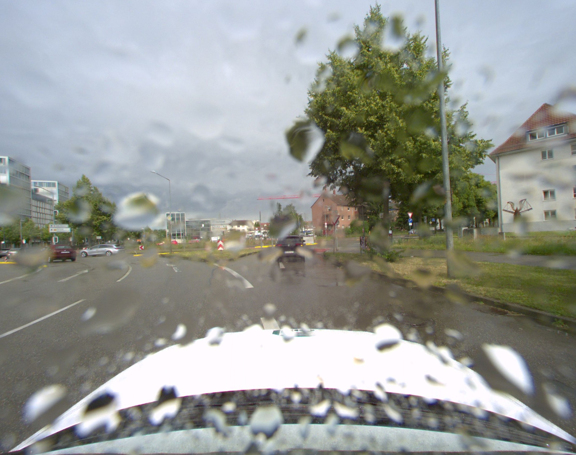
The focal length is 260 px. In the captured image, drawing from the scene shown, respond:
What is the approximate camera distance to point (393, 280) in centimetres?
808

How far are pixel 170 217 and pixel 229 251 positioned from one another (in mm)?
6707

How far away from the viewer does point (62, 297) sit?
23.1 ft

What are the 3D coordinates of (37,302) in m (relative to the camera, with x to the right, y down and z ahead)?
(-6.35, 1.89, 6.54)

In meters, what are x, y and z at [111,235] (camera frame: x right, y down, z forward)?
(-42.13, 1.91, 61.80)

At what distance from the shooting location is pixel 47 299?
22.7ft

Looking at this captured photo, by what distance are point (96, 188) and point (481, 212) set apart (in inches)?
3566

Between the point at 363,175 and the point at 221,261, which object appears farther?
the point at 221,261

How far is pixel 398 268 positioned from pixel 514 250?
7.82 meters

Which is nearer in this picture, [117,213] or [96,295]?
[96,295]

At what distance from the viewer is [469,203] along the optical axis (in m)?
67.1

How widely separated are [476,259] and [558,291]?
645cm

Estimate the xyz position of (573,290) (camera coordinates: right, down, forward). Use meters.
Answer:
(5.80, 1.26, 5.14)

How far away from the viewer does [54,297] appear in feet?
23.4

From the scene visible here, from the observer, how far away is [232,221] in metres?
21.2

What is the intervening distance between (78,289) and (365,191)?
1390 centimetres

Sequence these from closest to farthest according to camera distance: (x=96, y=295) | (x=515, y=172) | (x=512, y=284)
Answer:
1. (x=512, y=284)
2. (x=96, y=295)
3. (x=515, y=172)

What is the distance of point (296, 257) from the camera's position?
14.4 m

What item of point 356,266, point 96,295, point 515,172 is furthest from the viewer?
point 515,172

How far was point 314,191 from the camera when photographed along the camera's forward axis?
1782 centimetres

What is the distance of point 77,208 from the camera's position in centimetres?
4689

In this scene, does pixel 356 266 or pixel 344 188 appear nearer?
pixel 356 266

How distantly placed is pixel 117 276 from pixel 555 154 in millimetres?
49385
